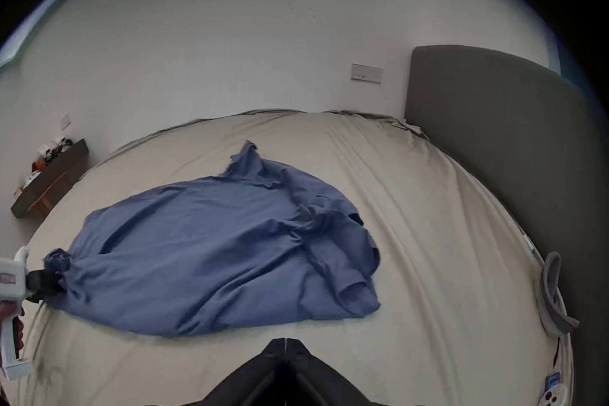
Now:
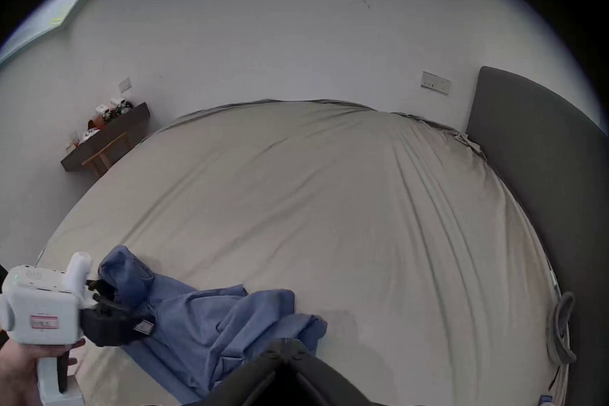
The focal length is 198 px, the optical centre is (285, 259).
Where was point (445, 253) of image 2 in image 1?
[386, 248]
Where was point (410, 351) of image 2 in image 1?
hidden
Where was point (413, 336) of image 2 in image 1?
[347, 375]
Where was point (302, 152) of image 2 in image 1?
[215, 165]
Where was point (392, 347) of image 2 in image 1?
hidden
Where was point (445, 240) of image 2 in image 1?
[385, 232]
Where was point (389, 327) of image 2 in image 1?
hidden
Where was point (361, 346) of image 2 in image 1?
hidden
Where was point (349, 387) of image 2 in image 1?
on the gripper
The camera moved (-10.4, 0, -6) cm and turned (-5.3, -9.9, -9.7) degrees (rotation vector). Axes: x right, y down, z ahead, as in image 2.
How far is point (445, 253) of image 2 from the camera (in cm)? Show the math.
Match in image 1: (386, 248)
Lens distortion: too large to triangulate
Estimated depth ≈ 28.2 cm
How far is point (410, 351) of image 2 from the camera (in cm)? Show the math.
Match in image 1: hidden, so can't triangulate
Estimated depth ≈ 20.5 cm
